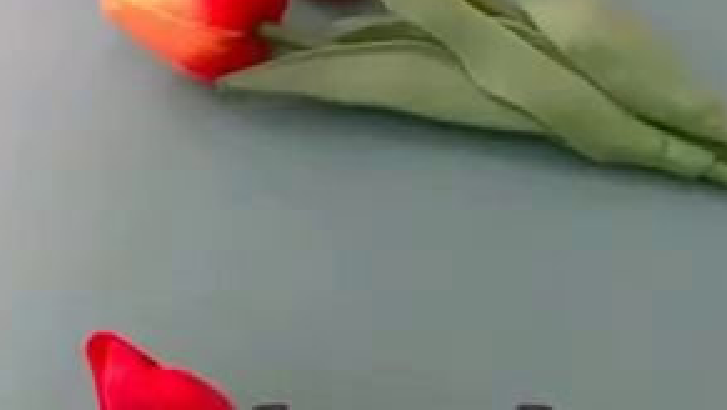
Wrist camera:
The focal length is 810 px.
Query: Quick sanity check: the spot at pixel 68,176 more than 0.14 m out from the camera? (Y/N)
Result: Y
Query: Along the viewing direction, how far away is the spot at pixel 615,226?
Result: approximately 0.187 m
Query: The spot at pixel 393,101 — depth?
Result: approximately 0.199 m
Query: Which would the camera see as farther away: the spot at pixel 321,391 or the spot at pixel 176,216?
Result: the spot at pixel 176,216
Query: Where along the depth axis is the spot at pixel 251,398, counting from the camera?
Result: approximately 0.172 m
Query: depth of the spot at pixel 475,93
Result: approximately 0.197 m
